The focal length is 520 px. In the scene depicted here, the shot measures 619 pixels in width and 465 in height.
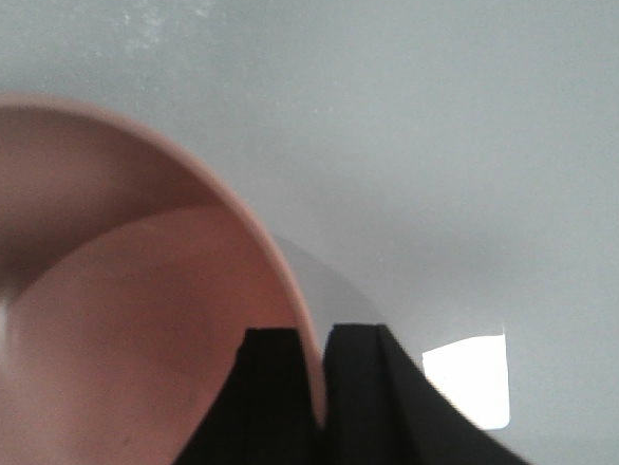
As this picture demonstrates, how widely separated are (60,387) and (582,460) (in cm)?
16.0

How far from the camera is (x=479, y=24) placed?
0.530 ft

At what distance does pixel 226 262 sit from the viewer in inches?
5.93

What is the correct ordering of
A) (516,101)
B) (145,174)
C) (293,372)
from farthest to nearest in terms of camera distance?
(516,101) > (145,174) > (293,372)

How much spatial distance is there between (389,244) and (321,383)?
0.257 ft

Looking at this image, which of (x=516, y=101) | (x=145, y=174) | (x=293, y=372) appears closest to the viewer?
(x=293, y=372)

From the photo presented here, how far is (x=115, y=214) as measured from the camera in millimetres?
149

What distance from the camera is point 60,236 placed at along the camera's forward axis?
14.9 centimetres

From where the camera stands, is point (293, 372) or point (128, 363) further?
point (128, 363)

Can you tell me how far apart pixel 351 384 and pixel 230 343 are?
0.221ft

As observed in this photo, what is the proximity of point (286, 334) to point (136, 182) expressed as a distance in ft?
0.216

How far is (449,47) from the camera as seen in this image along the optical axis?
16.2cm

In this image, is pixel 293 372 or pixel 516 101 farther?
pixel 516 101

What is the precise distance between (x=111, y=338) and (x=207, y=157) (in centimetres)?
6.2

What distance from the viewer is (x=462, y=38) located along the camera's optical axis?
0.162 m

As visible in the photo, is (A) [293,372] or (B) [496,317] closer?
(A) [293,372]

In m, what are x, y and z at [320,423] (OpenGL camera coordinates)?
(0.002, -0.032, -0.087)

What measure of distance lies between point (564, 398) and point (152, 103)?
0.159m

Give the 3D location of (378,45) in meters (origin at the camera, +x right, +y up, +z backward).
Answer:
(0.022, 0.058, -0.163)

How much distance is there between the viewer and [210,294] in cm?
15.1

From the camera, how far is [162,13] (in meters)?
0.165

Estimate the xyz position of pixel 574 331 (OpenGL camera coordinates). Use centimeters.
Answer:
(8.2, -3.0, -16.3)

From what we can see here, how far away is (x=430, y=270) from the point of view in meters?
0.165
